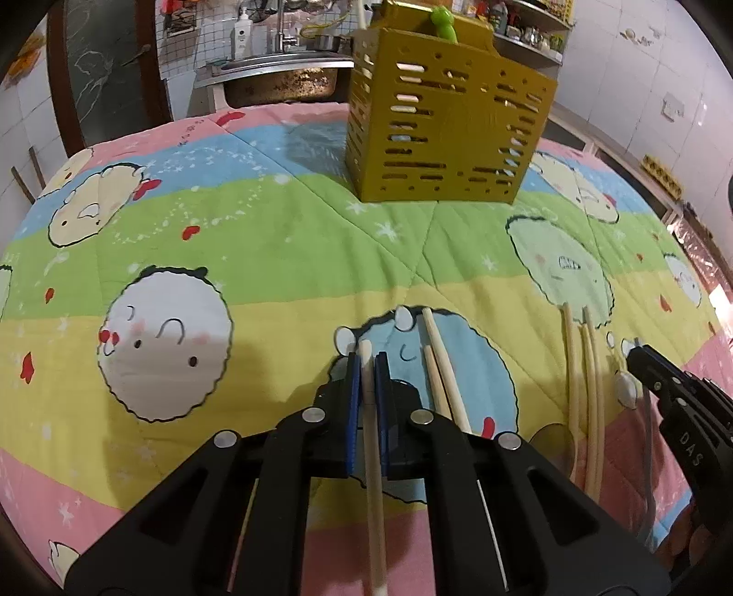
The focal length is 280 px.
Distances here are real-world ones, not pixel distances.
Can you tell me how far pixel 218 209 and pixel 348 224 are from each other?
0.10 meters

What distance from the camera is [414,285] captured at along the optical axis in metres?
0.16

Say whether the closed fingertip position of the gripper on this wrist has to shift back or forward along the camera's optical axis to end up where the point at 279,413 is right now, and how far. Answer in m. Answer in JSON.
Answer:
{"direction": "back", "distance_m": 0.019}

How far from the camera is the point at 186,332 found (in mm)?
126

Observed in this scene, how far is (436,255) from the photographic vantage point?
0.575 ft

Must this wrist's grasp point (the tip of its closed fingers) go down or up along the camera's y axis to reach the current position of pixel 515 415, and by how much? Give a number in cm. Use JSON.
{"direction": "down", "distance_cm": 2.7}

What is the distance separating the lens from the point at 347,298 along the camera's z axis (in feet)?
0.49

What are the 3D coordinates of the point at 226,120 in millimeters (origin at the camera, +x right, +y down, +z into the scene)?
(-179, -218, 280)

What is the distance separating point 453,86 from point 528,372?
18.0cm

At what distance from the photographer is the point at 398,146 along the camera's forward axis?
175 mm

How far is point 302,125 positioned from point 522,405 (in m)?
0.32

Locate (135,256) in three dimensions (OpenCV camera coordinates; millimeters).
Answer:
(-164, -25, 150)

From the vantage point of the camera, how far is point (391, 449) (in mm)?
65

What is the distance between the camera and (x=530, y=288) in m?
0.17

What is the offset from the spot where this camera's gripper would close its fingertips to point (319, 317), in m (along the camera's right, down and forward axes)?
(-0.024, -0.022, 0.011)

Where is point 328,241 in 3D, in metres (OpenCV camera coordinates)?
(-0.024, -0.031, 0.173)

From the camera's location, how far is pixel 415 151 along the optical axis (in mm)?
180

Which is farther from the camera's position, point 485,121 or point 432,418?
point 485,121

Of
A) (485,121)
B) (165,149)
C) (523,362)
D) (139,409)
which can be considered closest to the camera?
(139,409)

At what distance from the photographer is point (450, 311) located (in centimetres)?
15.1

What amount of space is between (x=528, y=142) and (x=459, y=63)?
97mm

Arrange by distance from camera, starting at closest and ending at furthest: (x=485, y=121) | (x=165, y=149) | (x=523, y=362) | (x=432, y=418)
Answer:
1. (x=432, y=418)
2. (x=523, y=362)
3. (x=485, y=121)
4. (x=165, y=149)

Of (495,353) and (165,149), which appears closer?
(495,353)

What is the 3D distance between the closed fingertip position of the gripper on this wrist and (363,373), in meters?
0.009

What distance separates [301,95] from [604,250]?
1.04m

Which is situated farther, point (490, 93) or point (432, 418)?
point (490, 93)

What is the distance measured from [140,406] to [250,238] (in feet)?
0.40
